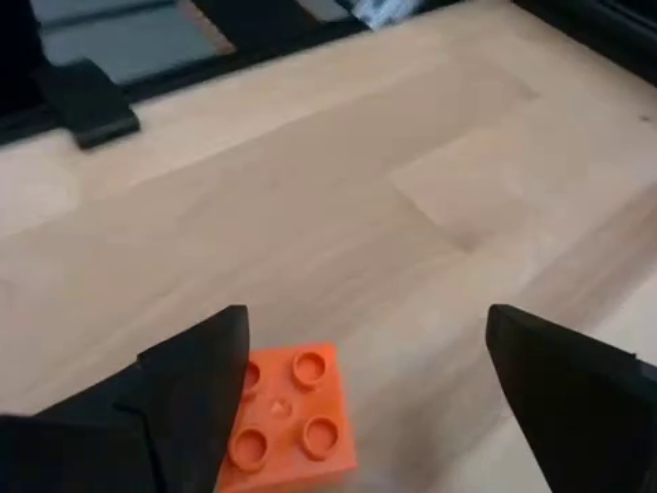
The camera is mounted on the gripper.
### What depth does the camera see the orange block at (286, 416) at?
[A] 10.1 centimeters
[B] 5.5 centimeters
[A] 10.1 centimeters

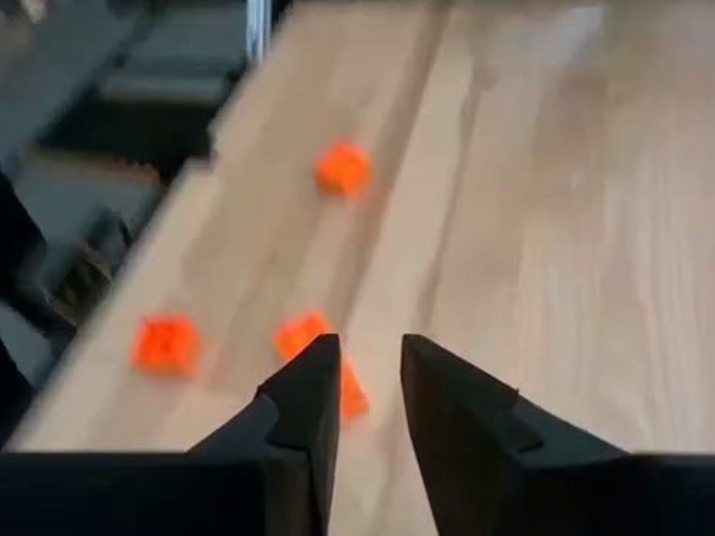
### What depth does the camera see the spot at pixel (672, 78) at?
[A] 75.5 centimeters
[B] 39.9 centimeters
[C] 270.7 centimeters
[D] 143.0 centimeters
[B] 39.9 centimeters

